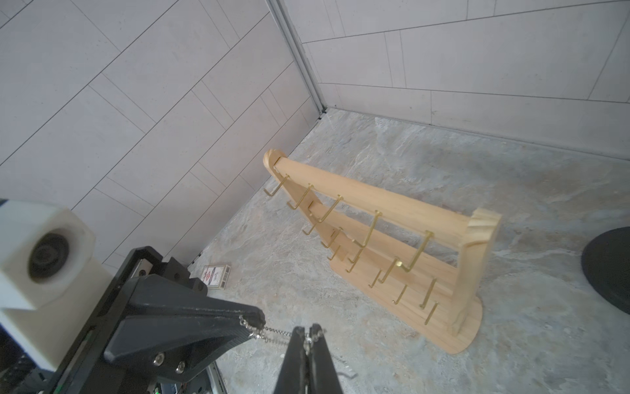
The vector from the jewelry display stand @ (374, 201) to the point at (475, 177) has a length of 37.6 cm.
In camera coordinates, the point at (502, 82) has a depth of 39.5 cm.
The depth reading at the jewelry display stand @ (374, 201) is 17.7 cm.
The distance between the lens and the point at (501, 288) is 32.8 cm.
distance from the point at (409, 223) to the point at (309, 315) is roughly 34.5 cm
